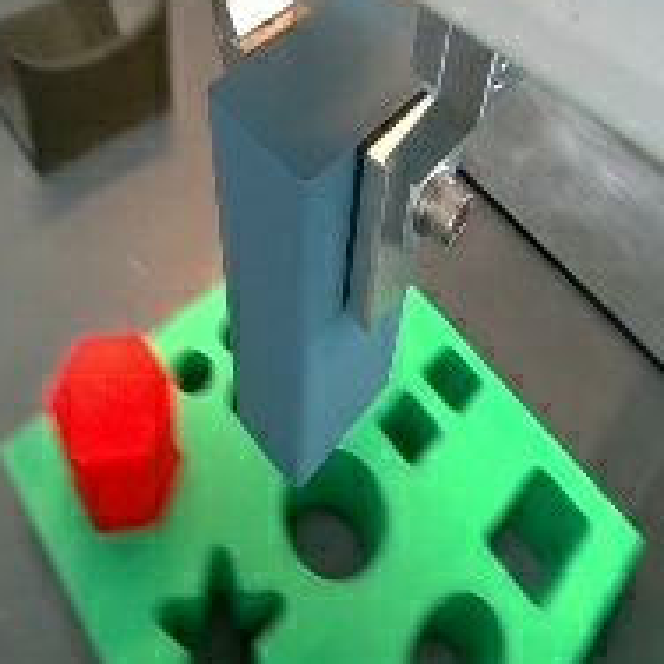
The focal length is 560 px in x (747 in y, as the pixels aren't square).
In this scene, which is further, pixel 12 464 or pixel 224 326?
pixel 224 326

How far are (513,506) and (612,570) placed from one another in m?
0.06

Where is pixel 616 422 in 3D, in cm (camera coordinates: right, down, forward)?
(19.3, 4.7, 39.2)

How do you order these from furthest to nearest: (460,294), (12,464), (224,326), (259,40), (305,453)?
(460,294) > (224,326) > (12,464) > (305,453) > (259,40)

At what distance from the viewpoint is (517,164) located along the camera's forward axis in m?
0.47

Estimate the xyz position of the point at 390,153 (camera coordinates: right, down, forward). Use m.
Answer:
(0.011, -0.026, 0.110)

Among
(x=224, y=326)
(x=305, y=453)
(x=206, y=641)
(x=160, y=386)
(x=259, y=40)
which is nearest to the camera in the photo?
(x=259, y=40)

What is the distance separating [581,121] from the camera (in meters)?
0.45

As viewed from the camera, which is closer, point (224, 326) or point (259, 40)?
point (259, 40)

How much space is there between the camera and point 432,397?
1.017 feet

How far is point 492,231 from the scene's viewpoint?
461mm

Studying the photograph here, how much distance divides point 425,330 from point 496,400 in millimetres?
49

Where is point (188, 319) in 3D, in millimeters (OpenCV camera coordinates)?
(-80, -5, 304)

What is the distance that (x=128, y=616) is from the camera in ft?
0.74

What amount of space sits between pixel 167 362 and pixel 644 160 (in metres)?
0.37

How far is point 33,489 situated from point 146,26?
279 millimetres

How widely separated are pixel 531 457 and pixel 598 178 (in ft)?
0.72

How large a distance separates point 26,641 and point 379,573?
0.575 feet

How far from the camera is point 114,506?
8.95 inches

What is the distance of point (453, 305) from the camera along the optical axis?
41.5 centimetres

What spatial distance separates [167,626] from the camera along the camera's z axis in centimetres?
24.6

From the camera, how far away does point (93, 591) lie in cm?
22.8

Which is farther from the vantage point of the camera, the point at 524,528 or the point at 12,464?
the point at 524,528
